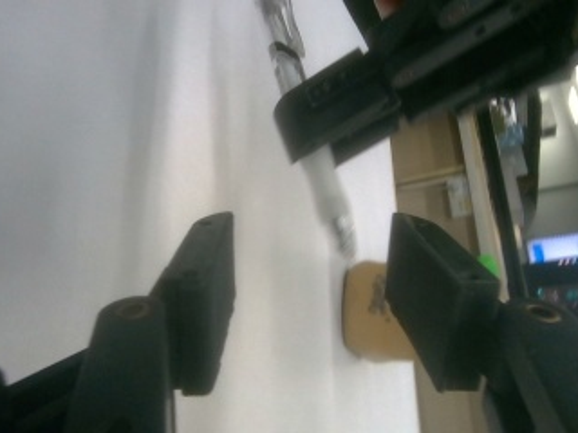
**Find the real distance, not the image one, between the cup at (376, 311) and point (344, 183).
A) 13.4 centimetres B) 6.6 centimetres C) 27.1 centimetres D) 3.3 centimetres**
A)

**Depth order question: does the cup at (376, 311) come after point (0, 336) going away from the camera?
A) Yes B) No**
A)

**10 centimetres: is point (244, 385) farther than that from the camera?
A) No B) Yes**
B)

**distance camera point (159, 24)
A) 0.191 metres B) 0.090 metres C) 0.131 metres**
A)

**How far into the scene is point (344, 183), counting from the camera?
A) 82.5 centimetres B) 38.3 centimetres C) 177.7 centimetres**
B)

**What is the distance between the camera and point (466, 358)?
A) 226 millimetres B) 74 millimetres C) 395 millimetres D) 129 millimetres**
B)

